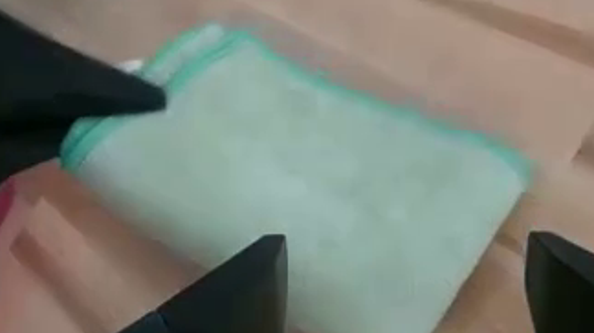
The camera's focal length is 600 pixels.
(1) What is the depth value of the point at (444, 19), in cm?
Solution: 30.2 cm.
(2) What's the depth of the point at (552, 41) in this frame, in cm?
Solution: 27.0 cm.
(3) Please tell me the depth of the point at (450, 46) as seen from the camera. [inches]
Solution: 11.7 in.
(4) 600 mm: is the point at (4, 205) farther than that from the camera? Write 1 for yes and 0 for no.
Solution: 0
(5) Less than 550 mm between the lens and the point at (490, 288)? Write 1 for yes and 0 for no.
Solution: 1
